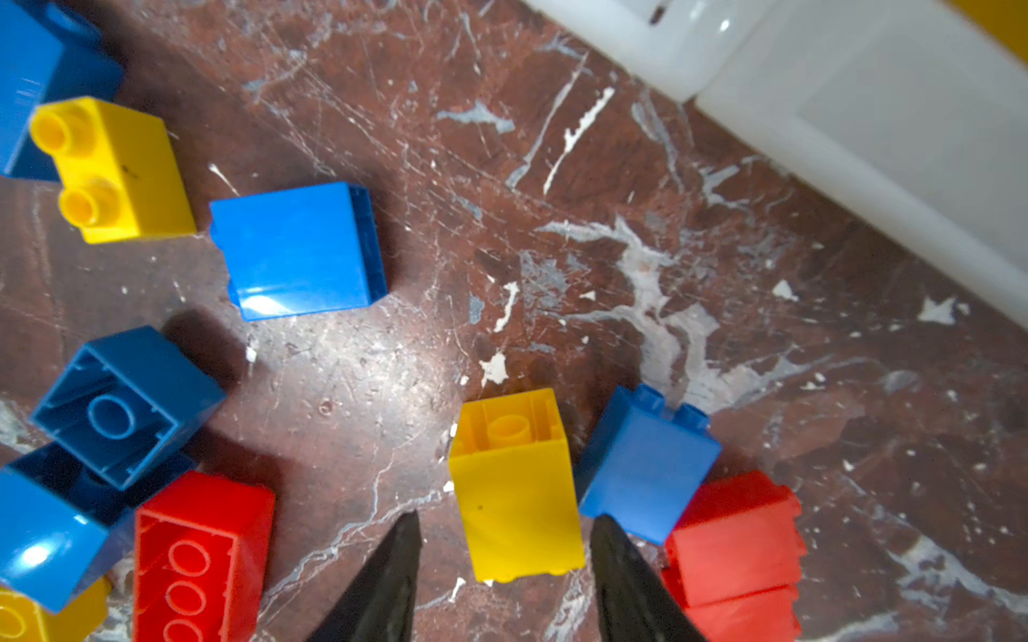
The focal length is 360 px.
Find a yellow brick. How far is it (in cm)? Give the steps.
Pixel: (508, 453)
Edges: (457, 499), (572, 478)
Apparent span = √((572 - 457)² + (499 - 478)²) = 117 px
Actual span ≈ 3.1 cm
Distance = focal length · actual span / apparent span = 360 · 3.1 / 117 = 9.5 cm
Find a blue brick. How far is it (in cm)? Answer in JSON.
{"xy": [651, 453], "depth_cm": 11.1}
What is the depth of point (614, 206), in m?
0.109
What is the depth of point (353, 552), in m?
0.141
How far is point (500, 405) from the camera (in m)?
0.118
